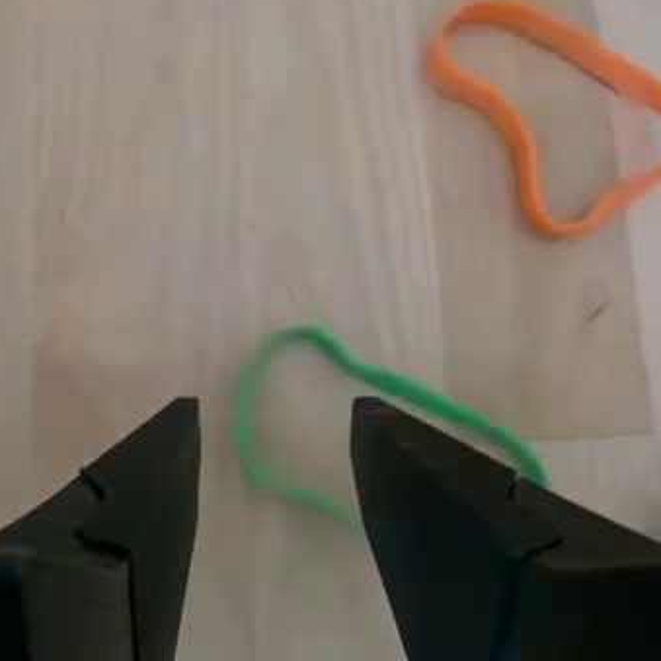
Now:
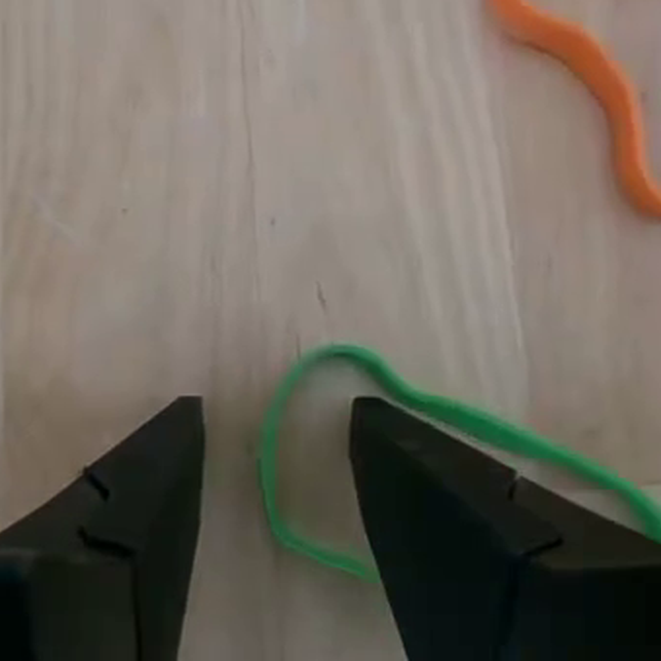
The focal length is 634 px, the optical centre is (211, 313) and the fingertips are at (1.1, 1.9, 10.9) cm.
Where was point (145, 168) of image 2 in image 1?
[151, 182]
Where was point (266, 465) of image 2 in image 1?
[243, 422]
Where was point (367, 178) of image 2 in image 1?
[328, 196]
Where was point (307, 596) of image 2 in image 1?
[276, 525]
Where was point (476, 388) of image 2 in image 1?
[406, 363]
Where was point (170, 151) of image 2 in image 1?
[172, 169]
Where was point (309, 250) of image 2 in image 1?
[280, 251]
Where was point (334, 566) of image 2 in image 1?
[303, 501]
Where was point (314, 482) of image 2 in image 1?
[284, 435]
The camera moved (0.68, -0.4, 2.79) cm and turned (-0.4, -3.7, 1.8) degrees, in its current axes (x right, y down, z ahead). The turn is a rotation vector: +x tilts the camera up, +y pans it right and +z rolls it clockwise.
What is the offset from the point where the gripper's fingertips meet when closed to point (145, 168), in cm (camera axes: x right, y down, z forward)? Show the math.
In image 1: (151, 182)
Lens distortion: small
Corrected for the turn = (151, 182) rotated by (0.4, 3.7, -1.8) degrees = (188, 179)
Disparity in x = 188 - 145 = 43 px
Pixels from centre = 188 - 211 = -23 px
Depth = (focal length · move right - pixels from centre · move ahead) / disparity = (634 · 0.68 - (-23) · 2.79) / 43 = (431.12 - (-64.17)) / 43 = 495.29 / 43 = 11.5 cm
Right of the camera = (x - centre x) · depth / focal length = (145 - 211) · 11.5 / 634 = -1.2 cm
Down from the camera = (y - centre y) · depth / focal length = (168 - 313) · 11.5 / 634 = -2.6 cm
Offset = (right, down, depth) - fingertips = (-1.2, -2.6, 11.5) - (1.1, 1.9, 10.9) = (-2.3, -4.5, 0.6) cm
Between the fingers? no
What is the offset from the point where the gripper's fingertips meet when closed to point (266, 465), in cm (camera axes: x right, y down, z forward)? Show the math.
In image 1: (243, 422)
Lens distortion: small
Corrected for the turn = (243, 422) rotated by (0.4, 3.7, -1.8) degrees = (288, 416)
Disparity in y = 416 - 465 = -49 px
Pixels from centre = 416 - 313 = 103 px
Depth = (focal length · move down - pixels from centre · move ahead) / disparity = (634 · (-0.4) - 103 · 2.79) / (-49) = (-253.6 - 287.37) / (-49) = -540.97 / (-49) = 11.0 cm
Right of the camera = (x - centre x) · depth / focal length = (266 - 211) · 11.0 / 634 = 1.0 cm
Down from the camera = (y - centre y) · depth / focal length = (465 - 313) · 11.0 / 634 = 2.6 cm
Offset = (right, down, depth) - fingertips = (1.0, 2.6, 11.0) - (1.1, 1.9, 10.9) = (-0.1, 0.7, 0.1) cm
Between the fingers? yes
